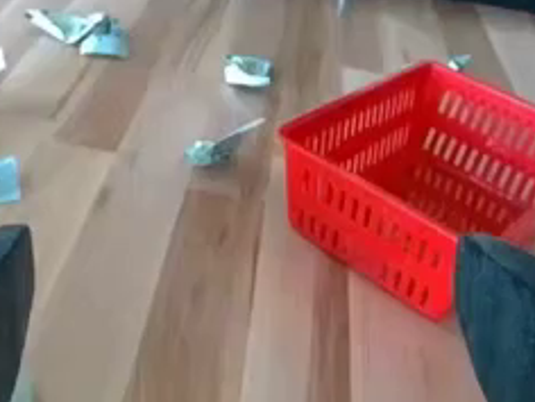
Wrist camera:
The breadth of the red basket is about 5 in.
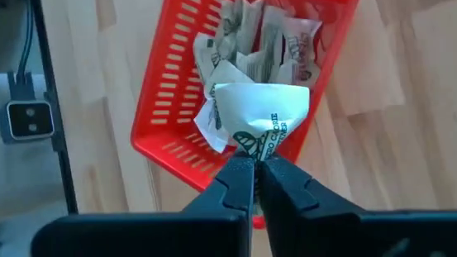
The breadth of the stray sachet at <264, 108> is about 1 in.
